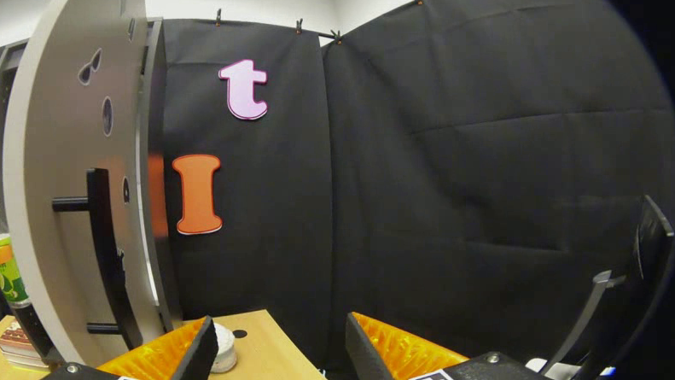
- Depth to point (328, 307), please. Measure in cm.
- 124.0 cm or so.
- Is point (194, 83) farther from the camera than point (479, 272)? True or false?
- True
- Checking: how far is point (248, 161) from my camera right now? Measure in cm.
- I'd say 103.9 cm.
- distance from camera to point (272, 242)? Measure in cm.
- 109.5 cm from the camera.
- Point (329, 5) is how far from the camera? Measure in cm.
- It's 182.2 cm away.
- What is the depth value of point (205, 289)? Measure in cm.
- Approximately 94.4 cm.
- How far is point (205, 289) away from point (328, 307)? Measure in cm.
- Close to 61.1 cm.
- How far would I have to move to get from point (272, 242) to point (479, 272) in a straight line? Measure in cm.
- That's roughly 80.4 cm.
